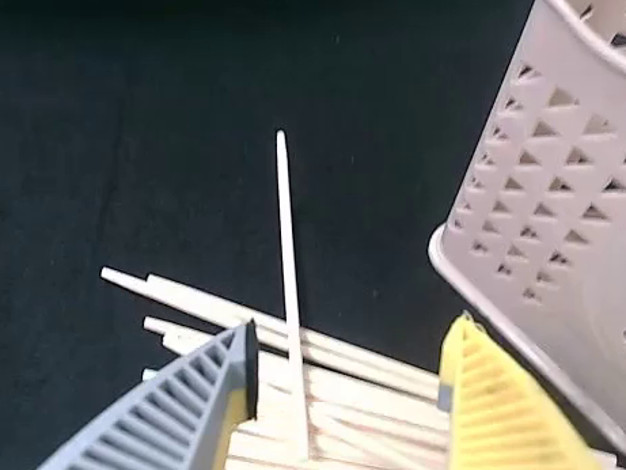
Estimate how far point (x=428, y=55) lies from point (x=8, y=459) in the physical scene. Answer in mm. Answer: 319 mm
How much distance separates the camera from point (x=52, y=212) (mm)? Answer: 311 mm
What's the depth to point (x=107, y=88) (mm)? Answer: 356 mm
How far from the camera would you say point (x=166, y=344) is (mm)? Answer: 280 mm
Of point (x=428, y=55) and point (x=591, y=268), which has the smaller depth? Answer: point (x=591, y=268)
